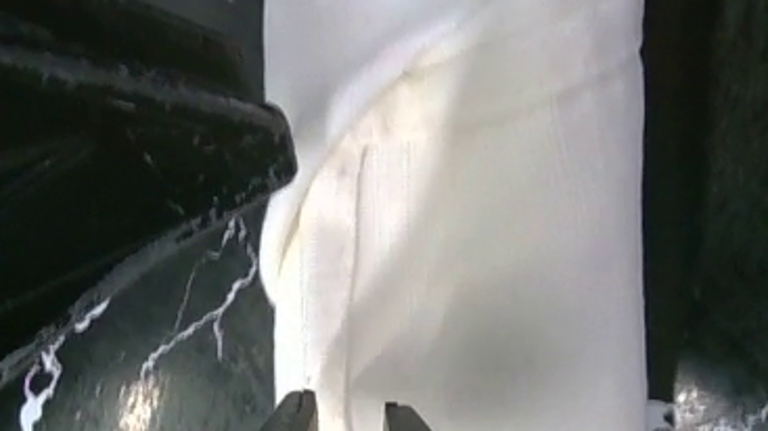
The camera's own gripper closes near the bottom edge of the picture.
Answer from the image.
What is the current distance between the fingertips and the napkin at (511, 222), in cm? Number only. 4.7
